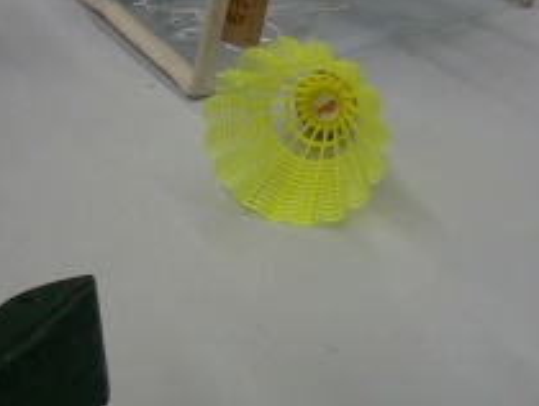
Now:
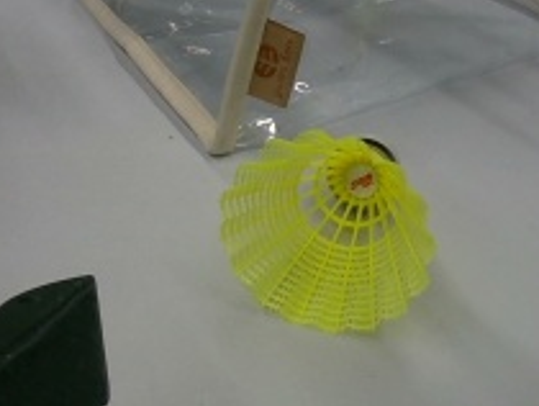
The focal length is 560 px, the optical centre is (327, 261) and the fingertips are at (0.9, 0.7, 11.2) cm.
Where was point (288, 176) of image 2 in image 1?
[262, 95]
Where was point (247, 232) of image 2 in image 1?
[228, 142]
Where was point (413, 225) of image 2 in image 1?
[371, 124]
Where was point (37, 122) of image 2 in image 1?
[25, 75]
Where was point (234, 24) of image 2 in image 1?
out of view
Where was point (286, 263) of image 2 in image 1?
[262, 173]
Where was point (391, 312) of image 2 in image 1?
[355, 202]
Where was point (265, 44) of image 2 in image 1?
out of view
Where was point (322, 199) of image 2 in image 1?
[291, 122]
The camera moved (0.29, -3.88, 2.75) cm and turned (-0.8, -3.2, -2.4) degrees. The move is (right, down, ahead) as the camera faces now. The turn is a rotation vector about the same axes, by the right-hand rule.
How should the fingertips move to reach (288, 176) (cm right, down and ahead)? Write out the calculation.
Same point in image 1: (262, 95)
Lens distortion: small
Without the rotation = (262, 95) rotated by (0.8, 3.2, 2.4) degrees = (300, 85)
Disparity in y = 85 - 176 = -91 px
Pixels from centre = 85 - 261 = -176 px
Depth = (focal length * move down - pixels from centre * move ahead) / disparity = (560 * (-3.88) - (-176) * 2.75) / (-91) = (-2172.8 - (-484)) / (-91) = -1688.8 / (-91) = 18.6 cm
Right of the camera = (x - centre x) * depth / focal length = (288 - 327) * 18.6 / 560 = -1.3 cm
Down from the camera = (y - centre y) * depth / focal length = (176 - 261) * 18.6 / 560 = -2.8 cm
From the fingertips = (right, down, depth) - fingertips = (-1.3, -2.8, 18.6) - (0.9, 0.7, 11.2) = (-2.2, -3.5, 7.4) cm
Would closing now pinch that exact spot? no
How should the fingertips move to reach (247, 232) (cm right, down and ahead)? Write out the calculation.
Same point in image 1: (228, 142)
Lens distortion: small
Without the rotation = (228, 142) rotated by (0.8, 3.2, 2.4) degrees = (265, 131)
Disparity in y = 131 - 232 = -101 px
Pixels from centre = 131 - 261 = -130 px
Depth = (focal length * move down - pixels from centre * move ahead) / disparity = (560 * (-3.88) - (-130) * 2.75) / (-101) = (-2172.8 - (-357.5)) / (-101) = -1815.3 / (-101) = 18.0 cm
Right of the camera = (x - centre x) * depth / focal length = (247 - 327) * 18.0 / 560 = -2.6 cm
Down from the camera = (y - centre y) * depth / focal length = (232 - 261) * 18.0 / 560 = -0.9 cm
From the fingertips = (right, down, depth) - fingertips = (-2.6, -0.9, 18.0) - (0.9, 0.7, 11.2) = (-3.5, -1.6, 6.8) cm
Would closing now pinch that exact spot? no
